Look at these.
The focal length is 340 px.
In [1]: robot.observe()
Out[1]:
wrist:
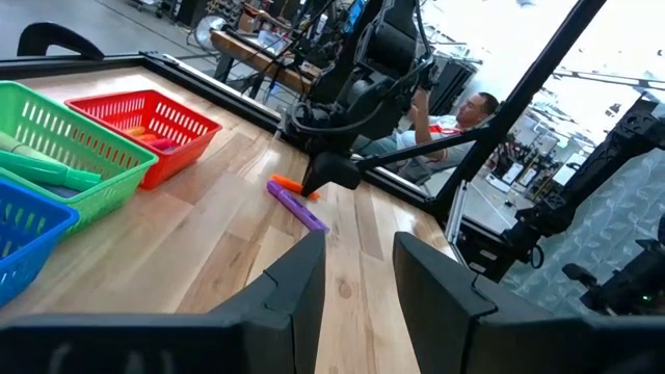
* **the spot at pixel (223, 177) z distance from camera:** 47.4 centimetres
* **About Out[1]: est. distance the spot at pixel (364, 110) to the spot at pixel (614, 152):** 61.5 centimetres
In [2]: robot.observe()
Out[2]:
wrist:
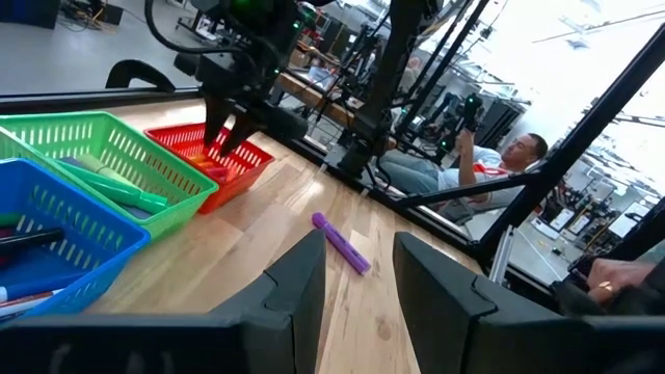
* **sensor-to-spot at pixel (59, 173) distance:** 25.0 centimetres
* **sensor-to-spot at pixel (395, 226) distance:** 69.5 centimetres
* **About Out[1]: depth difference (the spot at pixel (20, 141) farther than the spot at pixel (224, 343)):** 28.1 centimetres
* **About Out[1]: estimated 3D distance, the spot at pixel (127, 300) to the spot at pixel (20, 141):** 20.3 centimetres
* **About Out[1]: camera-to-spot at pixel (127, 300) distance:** 25.0 centimetres
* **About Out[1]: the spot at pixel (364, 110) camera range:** 41.7 centimetres
